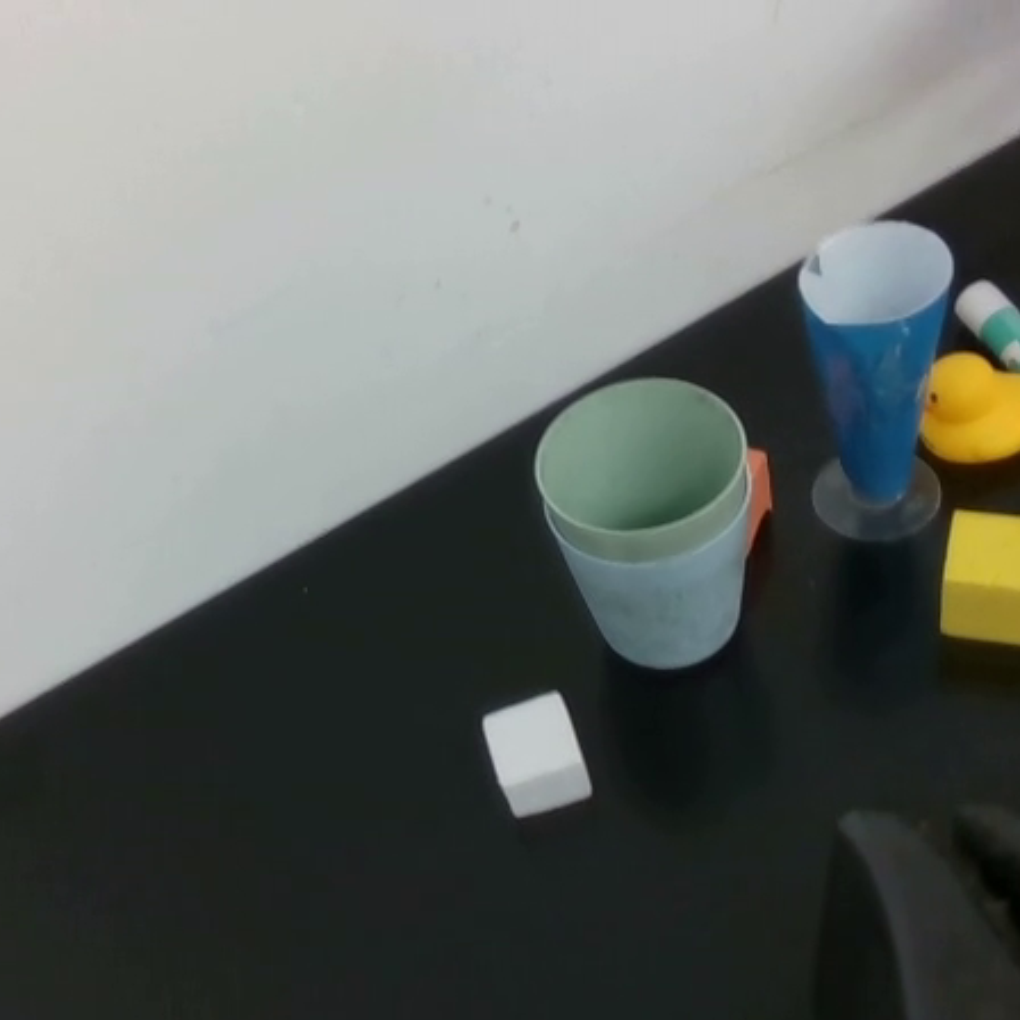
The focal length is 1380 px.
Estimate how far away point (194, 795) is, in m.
0.61
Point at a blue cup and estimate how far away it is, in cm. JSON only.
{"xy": [873, 283], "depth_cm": 54.8}
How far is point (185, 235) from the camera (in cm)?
55.8
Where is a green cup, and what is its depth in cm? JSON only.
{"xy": [640, 472], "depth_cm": 57.4}
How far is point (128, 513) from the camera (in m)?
0.64
